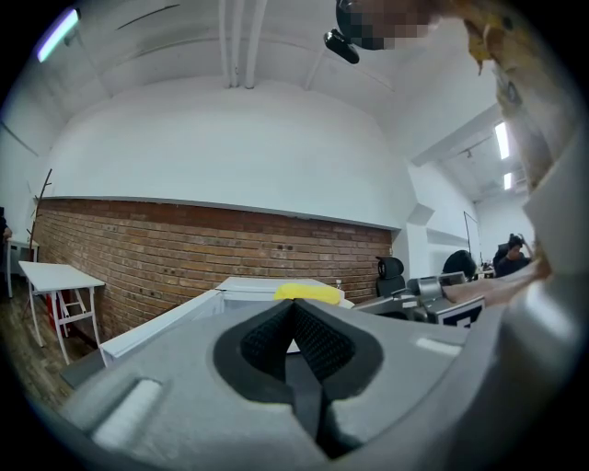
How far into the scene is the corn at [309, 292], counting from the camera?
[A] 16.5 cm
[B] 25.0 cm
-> [B]
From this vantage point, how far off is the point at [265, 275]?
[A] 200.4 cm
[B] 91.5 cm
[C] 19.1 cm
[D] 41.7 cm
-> [B]
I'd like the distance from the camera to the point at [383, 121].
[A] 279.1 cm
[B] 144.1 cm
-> [B]
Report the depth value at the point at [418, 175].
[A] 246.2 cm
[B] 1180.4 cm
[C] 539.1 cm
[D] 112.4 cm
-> [D]
